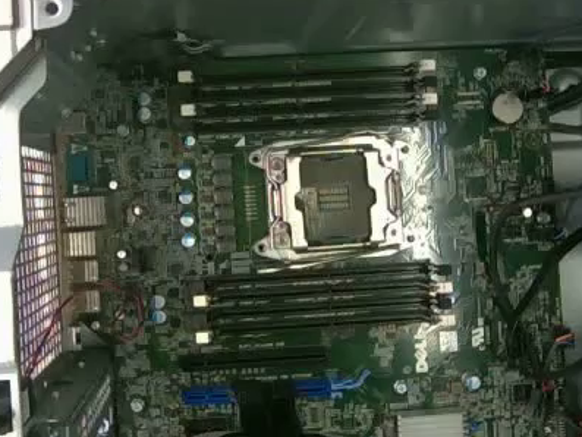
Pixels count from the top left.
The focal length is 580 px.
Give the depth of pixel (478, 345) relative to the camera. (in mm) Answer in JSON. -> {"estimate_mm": 382}
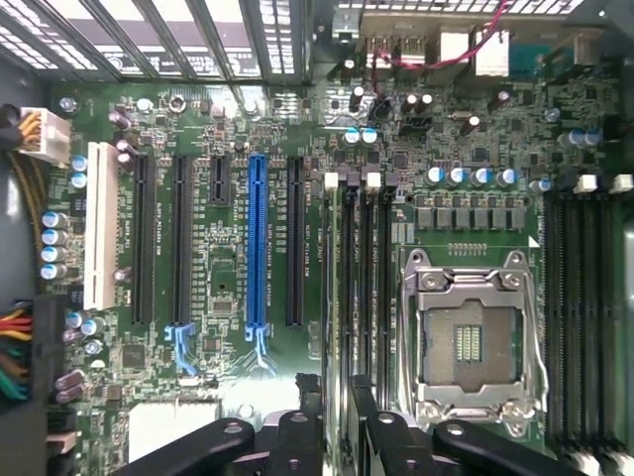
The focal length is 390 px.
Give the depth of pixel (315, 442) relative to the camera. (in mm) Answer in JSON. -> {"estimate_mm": 88}
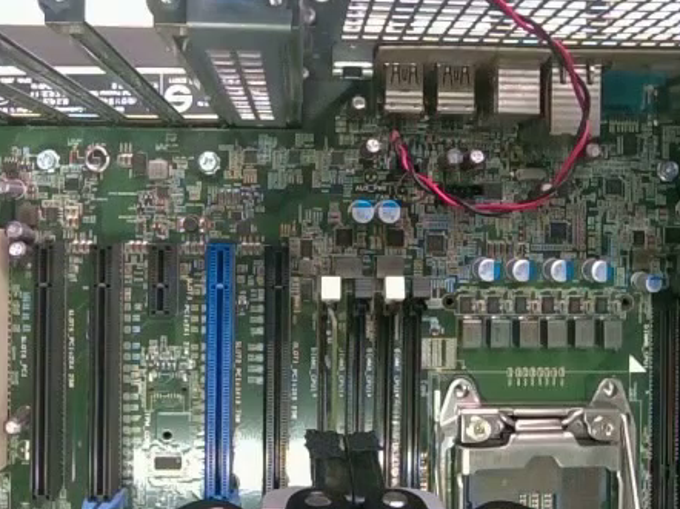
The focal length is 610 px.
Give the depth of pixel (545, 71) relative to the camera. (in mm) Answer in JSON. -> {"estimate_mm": 199}
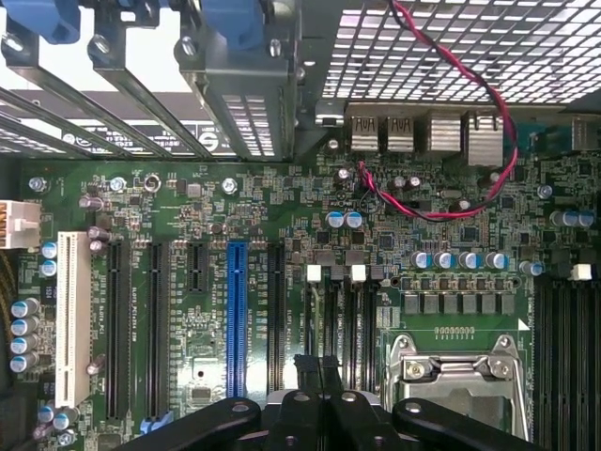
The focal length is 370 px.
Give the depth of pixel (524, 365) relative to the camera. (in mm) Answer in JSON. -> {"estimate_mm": 200}
